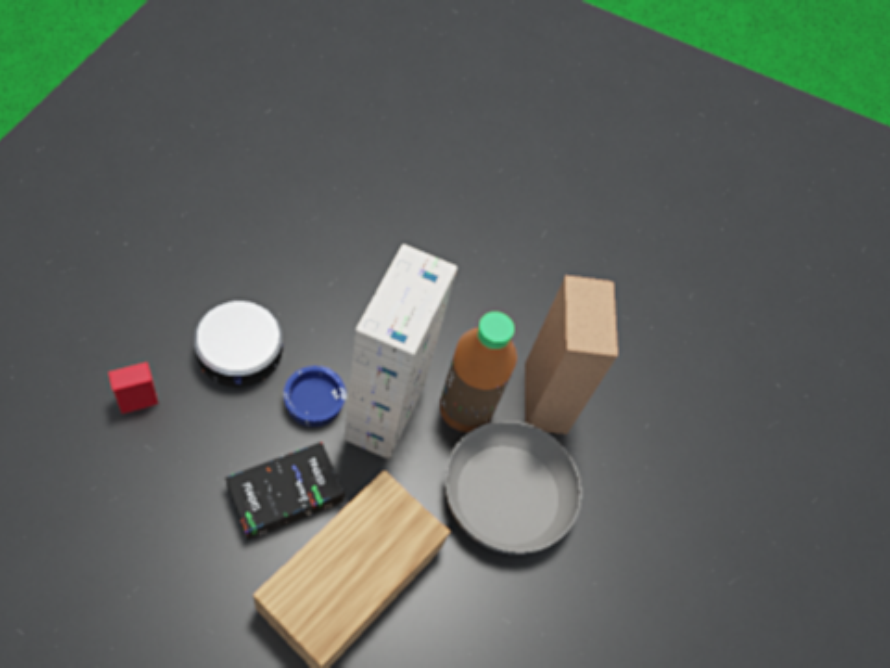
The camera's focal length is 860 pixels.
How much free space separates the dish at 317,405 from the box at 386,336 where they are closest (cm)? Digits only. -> 1.4
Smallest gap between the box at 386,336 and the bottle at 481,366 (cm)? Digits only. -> 2.0
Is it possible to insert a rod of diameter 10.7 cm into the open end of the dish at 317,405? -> no
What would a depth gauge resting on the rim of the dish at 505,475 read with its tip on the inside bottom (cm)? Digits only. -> 2.7
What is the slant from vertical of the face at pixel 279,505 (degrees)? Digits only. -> 89
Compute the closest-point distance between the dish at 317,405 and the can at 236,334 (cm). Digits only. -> 2.1
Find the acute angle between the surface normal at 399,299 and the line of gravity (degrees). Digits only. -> 0
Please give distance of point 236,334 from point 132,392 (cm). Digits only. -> 11.2
